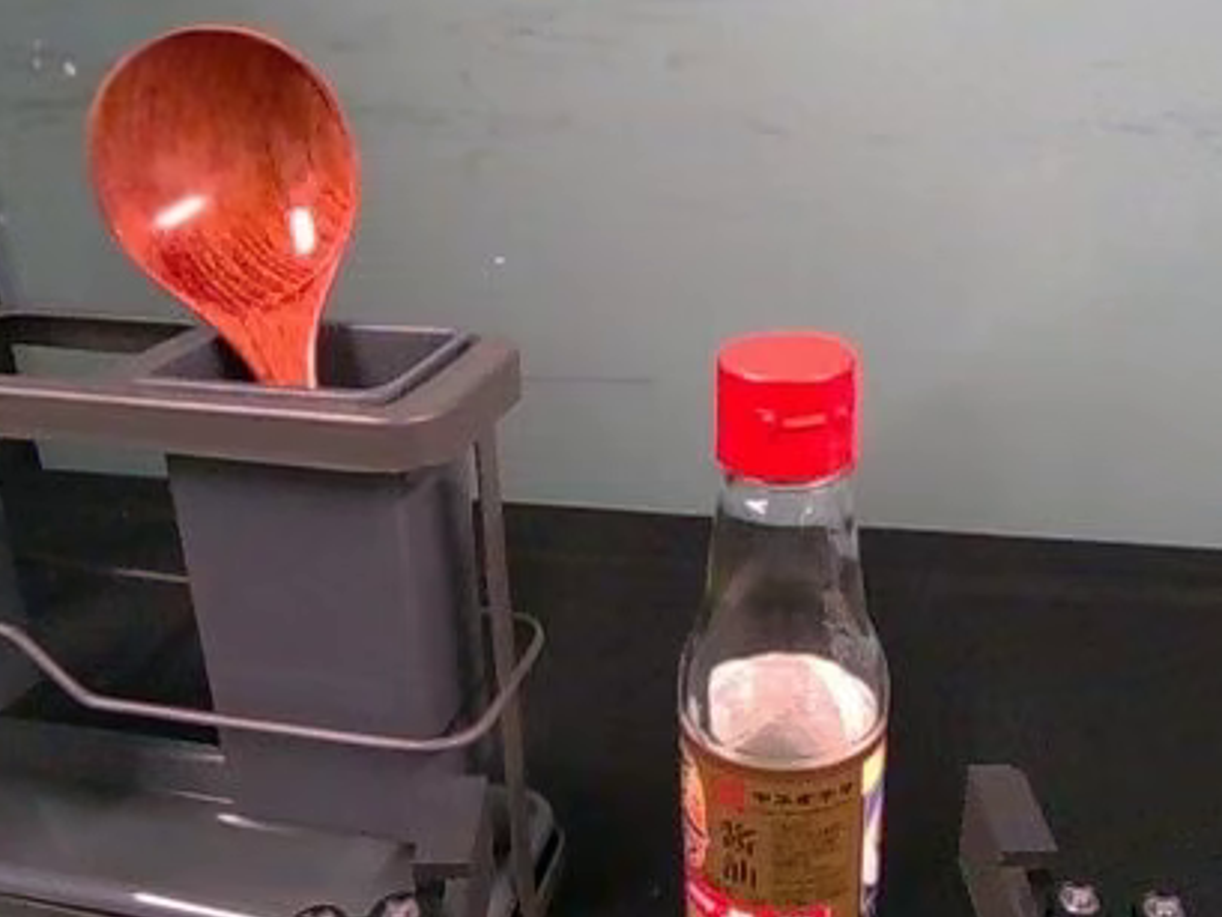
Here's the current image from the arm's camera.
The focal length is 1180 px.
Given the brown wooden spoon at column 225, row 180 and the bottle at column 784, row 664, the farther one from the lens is the brown wooden spoon.
